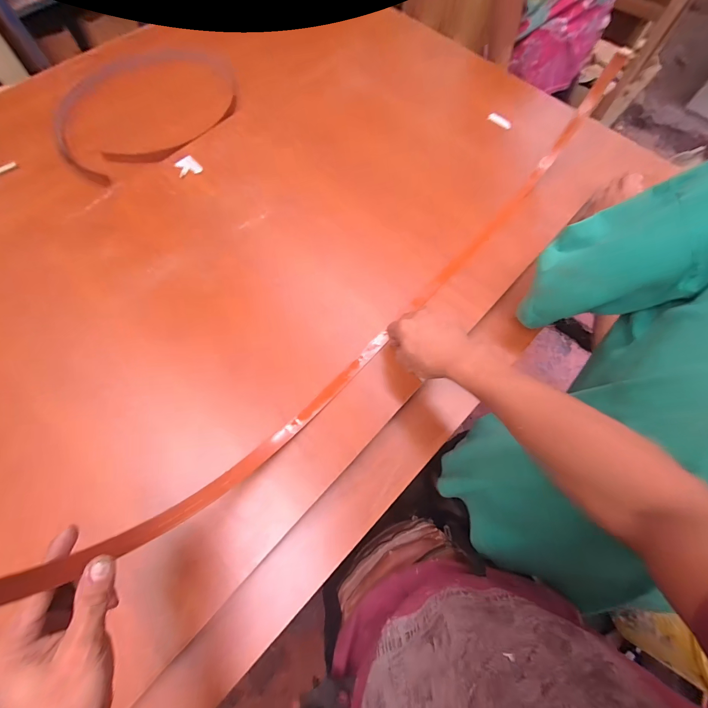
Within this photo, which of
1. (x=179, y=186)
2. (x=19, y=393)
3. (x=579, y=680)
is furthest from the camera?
(x=179, y=186)

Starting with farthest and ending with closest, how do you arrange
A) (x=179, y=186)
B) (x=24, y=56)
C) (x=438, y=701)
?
(x=24, y=56) > (x=179, y=186) > (x=438, y=701)

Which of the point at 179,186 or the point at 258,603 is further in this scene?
the point at 179,186

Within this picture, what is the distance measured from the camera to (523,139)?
0.704 meters

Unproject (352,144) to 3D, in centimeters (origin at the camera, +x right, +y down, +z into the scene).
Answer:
(-0.4, -42.3, 68.4)

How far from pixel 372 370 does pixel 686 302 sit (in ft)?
1.247

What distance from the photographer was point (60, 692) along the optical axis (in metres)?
0.233

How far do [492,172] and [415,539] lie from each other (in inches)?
27.71

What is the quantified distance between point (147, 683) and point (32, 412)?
398 millimetres

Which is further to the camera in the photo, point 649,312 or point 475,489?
point 475,489

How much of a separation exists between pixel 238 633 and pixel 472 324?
0.531 metres

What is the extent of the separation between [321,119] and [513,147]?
0.402 metres

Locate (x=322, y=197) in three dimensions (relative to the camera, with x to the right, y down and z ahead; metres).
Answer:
(-0.061, -0.306, 0.661)

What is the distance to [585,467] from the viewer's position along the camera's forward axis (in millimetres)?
313

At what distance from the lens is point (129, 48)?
793mm

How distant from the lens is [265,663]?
1061 millimetres

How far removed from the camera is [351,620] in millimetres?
446

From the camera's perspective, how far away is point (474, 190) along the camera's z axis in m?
0.677

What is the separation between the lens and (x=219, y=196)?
2.126 ft

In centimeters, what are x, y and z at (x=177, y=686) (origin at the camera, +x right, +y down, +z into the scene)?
(-20.5, 38.7, 39.3)

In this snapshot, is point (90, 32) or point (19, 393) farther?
point (90, 32)

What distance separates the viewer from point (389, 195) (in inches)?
26.66

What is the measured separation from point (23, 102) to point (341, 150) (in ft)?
2.322
